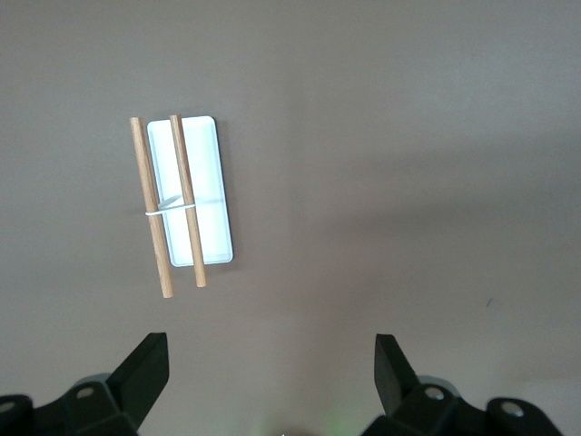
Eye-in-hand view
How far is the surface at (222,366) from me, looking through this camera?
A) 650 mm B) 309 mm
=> A)
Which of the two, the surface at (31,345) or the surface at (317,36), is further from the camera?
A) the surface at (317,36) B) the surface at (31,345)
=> B)
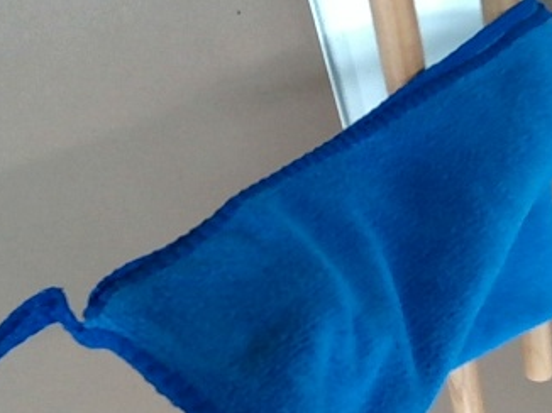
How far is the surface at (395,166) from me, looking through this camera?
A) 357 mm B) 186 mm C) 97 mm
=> B)
